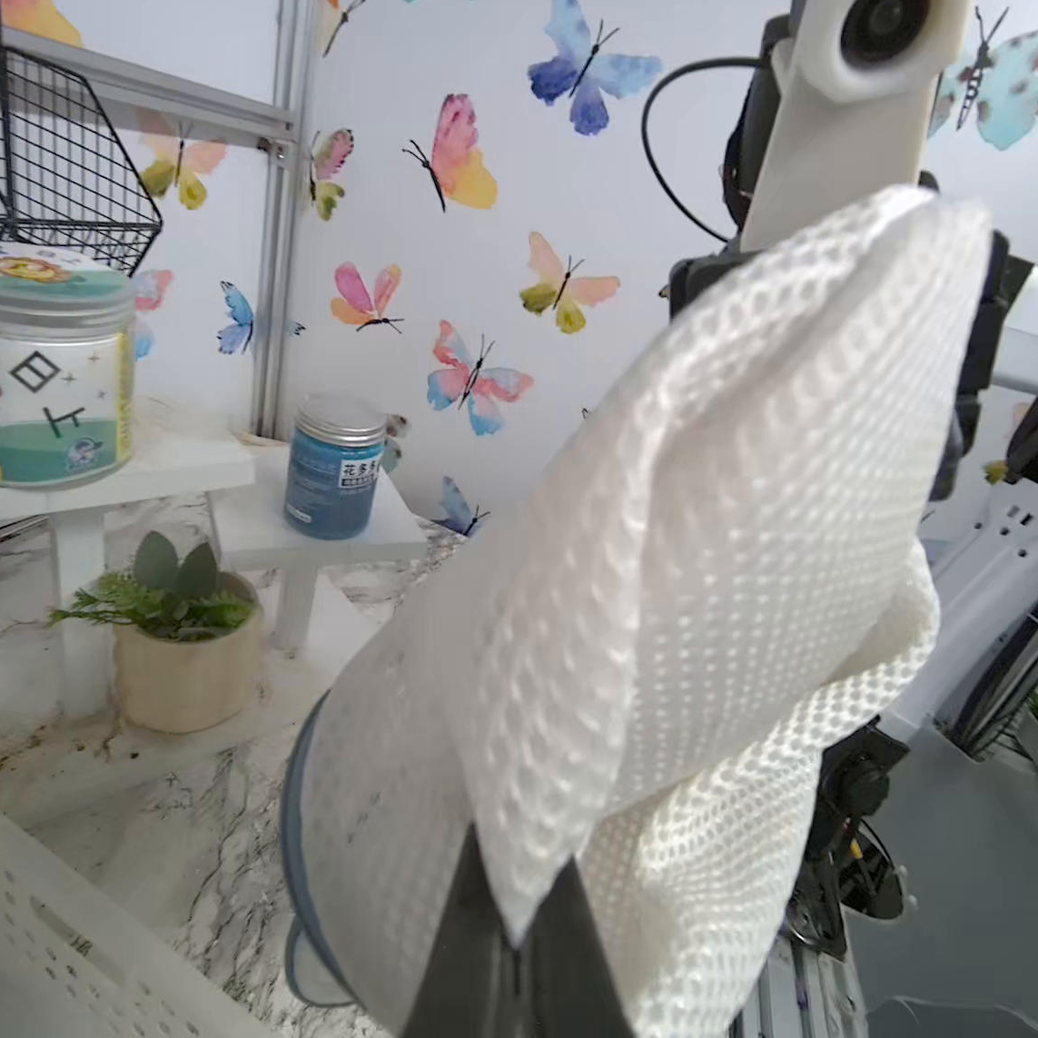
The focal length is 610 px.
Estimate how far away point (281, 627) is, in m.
0.536
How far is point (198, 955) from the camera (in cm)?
35.2
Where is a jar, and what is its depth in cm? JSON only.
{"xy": [24, 313], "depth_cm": 25.3}
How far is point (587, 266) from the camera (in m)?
0.715
